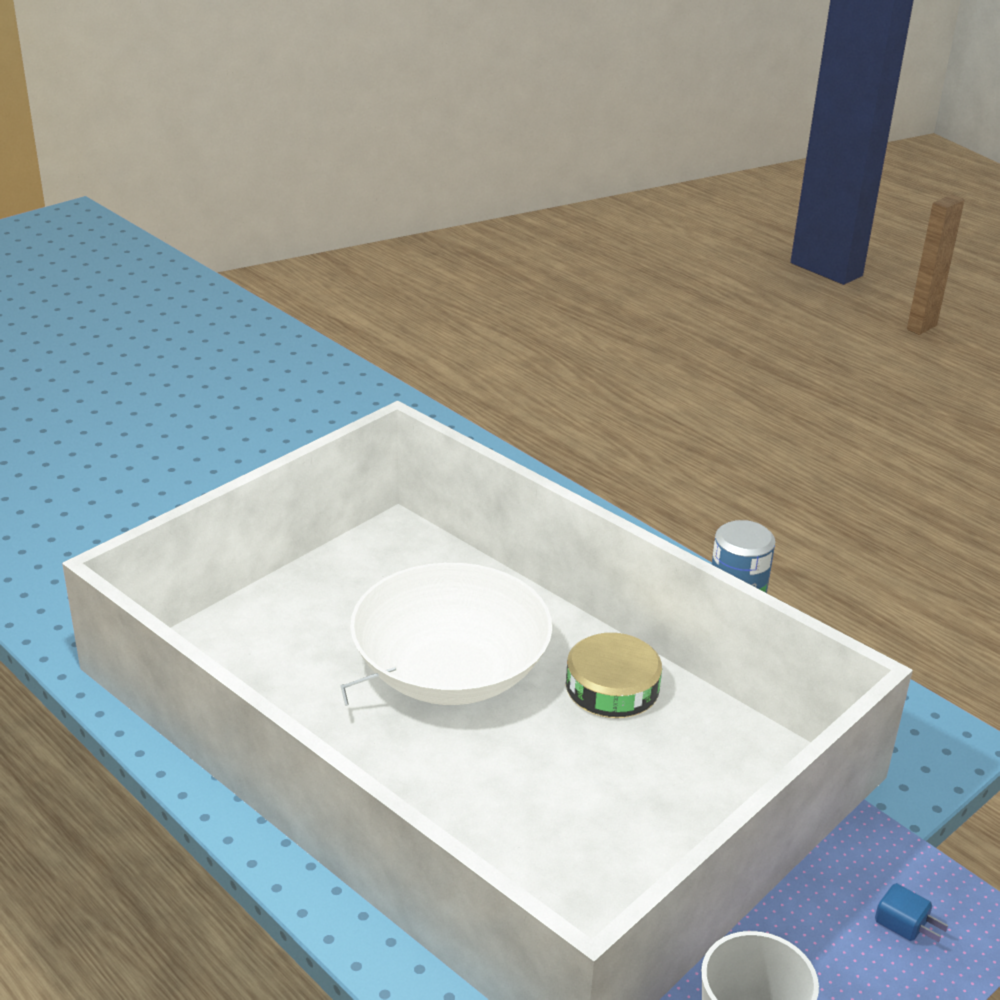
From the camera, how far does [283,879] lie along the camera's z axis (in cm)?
113.7

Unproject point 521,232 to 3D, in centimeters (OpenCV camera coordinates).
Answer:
(5.4, -66.7, 365.7)

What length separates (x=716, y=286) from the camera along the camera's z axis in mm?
3432

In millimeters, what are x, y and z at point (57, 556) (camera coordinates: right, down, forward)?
(-445, 57, 1475)

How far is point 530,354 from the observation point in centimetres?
312.9

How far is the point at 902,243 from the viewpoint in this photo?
12.037 ft

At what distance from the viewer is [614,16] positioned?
11.793 ft

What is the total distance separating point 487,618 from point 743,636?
24.4cm

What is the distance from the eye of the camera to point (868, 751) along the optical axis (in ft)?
3.878

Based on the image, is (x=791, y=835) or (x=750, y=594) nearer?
(x=791, y=835)

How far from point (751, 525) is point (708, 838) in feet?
1.226

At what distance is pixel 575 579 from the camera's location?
55.55 inches

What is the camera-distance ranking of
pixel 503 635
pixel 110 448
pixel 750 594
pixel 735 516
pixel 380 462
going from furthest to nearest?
pixel 735 516
pixel 110 448
pixel 380 462
pixel 503 635
pixel 750 594

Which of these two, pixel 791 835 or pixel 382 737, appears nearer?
pixel 791 835

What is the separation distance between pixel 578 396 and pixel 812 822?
1.896 metres

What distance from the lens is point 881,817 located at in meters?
1.209

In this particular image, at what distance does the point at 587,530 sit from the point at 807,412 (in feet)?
5.547
